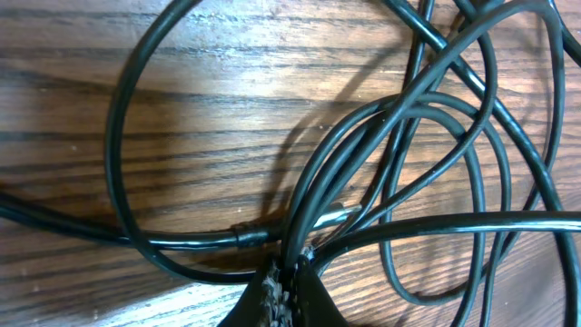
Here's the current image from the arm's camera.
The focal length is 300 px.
Give me the depth of the spot at pixel column 316, row 75. Answer in inches. Roughly is fine. Tell me briefly.
It's 4 in away.
How far does the camera sit from the spot at pixel column 324, row 188 (inches)? Roughly is fine. Tell me briefly.
I'd estimate 4 in.
How far off is the spot at pixel column 323, row 199 from whoever took this picture (inches)? Roughly is fine. Tell me briefly.
The depth is 4 in.
Quick sanity check: the spot at pixel column 553, row 85 more than 10 in out from the camera? Reply YES or NO.
NO
How far does the camera sit from the spot at pixel column 371, row 279 (inches)? Roughly is fine. Tell me briefly.
Its depth is about 5 in.
How much distance separates the camera from the spot at pixel column 370, row 223 (inches)? Roughly is fine. Tell me briefly.
About 4 in.
